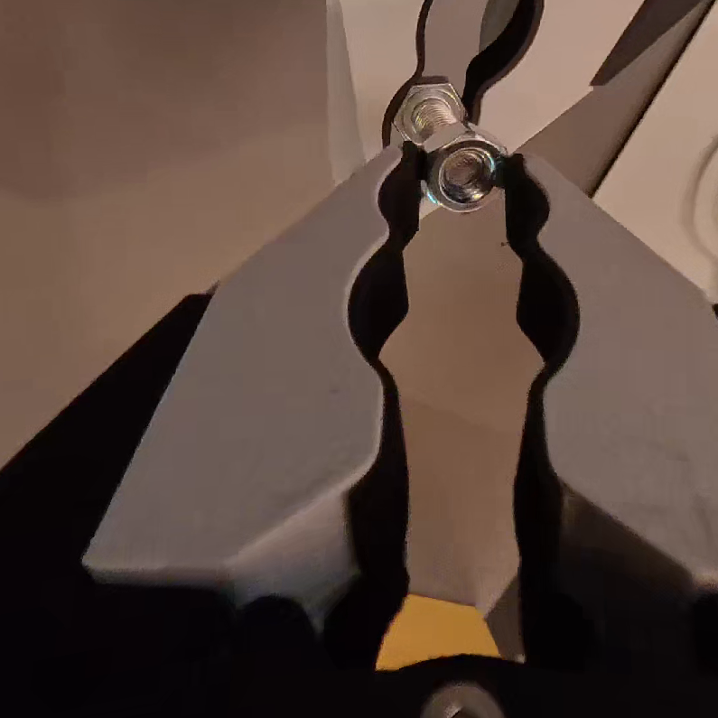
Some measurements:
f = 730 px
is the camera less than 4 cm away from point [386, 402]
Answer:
no
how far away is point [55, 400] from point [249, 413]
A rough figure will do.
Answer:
28 cm or so.
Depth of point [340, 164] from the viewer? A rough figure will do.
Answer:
18 cm.
